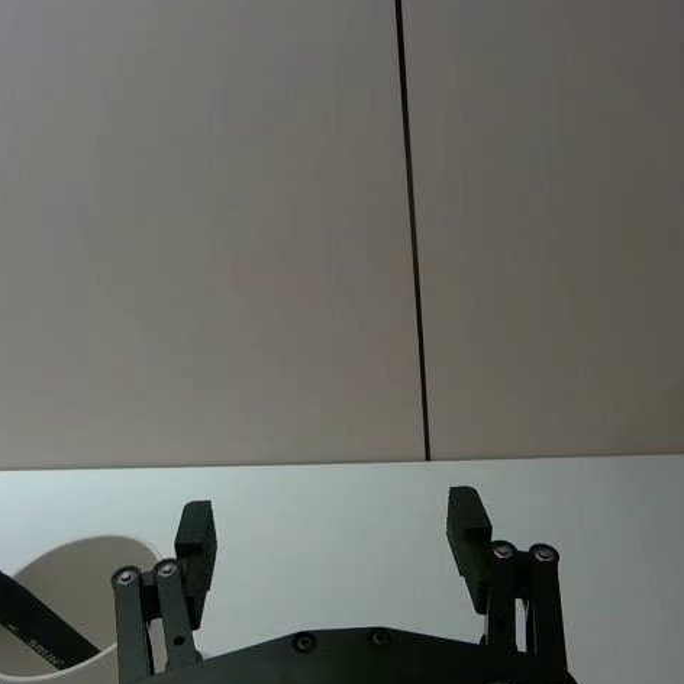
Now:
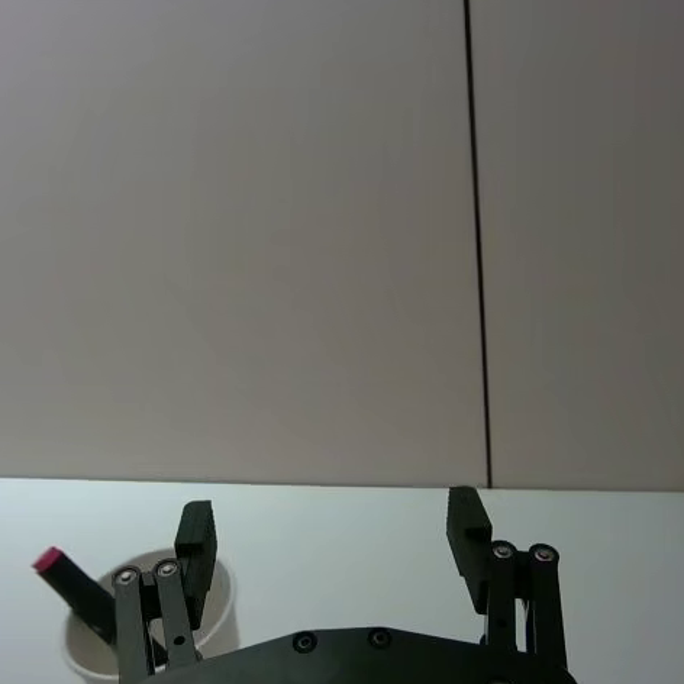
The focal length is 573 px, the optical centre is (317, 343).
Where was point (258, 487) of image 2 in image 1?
[192, 470]
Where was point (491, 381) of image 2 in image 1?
[428, 354]
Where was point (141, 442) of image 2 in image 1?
[64, 427]
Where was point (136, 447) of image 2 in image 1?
[60, 432]
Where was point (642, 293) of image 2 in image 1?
[573, 263]
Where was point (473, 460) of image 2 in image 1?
[410, 434]
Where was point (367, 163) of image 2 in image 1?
[300, 127]
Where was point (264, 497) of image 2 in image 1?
[198, 480]
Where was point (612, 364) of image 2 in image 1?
[544, 334]
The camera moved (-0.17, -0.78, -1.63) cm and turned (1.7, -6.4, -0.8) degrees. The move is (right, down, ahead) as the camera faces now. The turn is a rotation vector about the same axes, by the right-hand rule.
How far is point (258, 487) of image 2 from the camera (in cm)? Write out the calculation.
Same point in image 1: (192, 470)
Lens distortion: small
Corrected for the turn = (192, 470) rotated by (-1.7, 6.4, 0.8) degrees = (255, 484)
Shift in x = 255 - 258 = -3 px, too small to triangulate
Depth by eye ≈ 57.5 cm
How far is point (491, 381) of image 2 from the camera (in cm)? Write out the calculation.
Same point in image 1: (428, 354)
Lens distortion: small
Corrected for the turn = (428, 354) rotated by (-1.7, 6.4, 0.8) degrees = (496, 374)
Shift in y = 374 - 381 = -7 px, too small to triangulate
Depth by eye ≈ 47.9 cm
